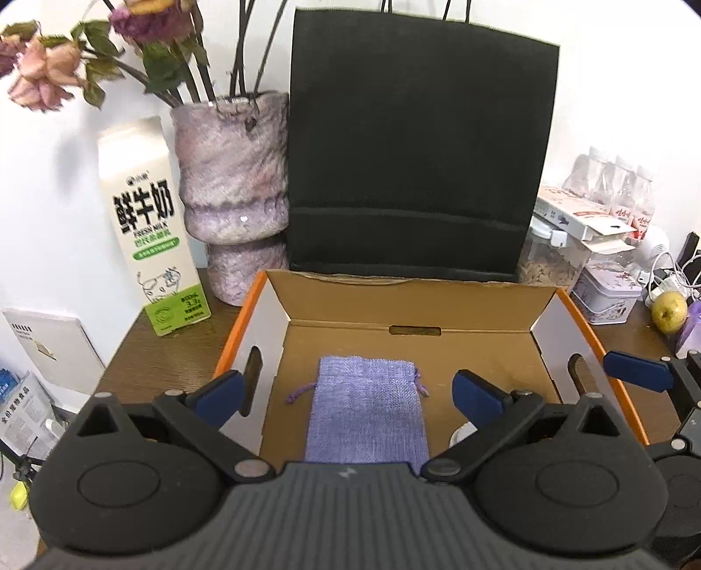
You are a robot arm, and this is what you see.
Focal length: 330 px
### What distance is pixel <228, 108> from the camera at?
It's 0.239 metres away.

### Report the depth value at pixel <263, 251>.
Roughly 0.354 metres.

### How far is pixel <331, 436> to pixel <403, 155>?
Around 0.253 metres, point to point.

### What's the depth of pixel <330, 416> in this frame?
Maybe 0.259 metres.

### Need the closer of pixel <331, 436> and pixel <194, 204> to the camera.
Pixel <331, 436> is the nearer one.

### Looking at this photo, what's the depth of pixel <403, 155>?
Roughly 0.283 metres from the viewpoint.

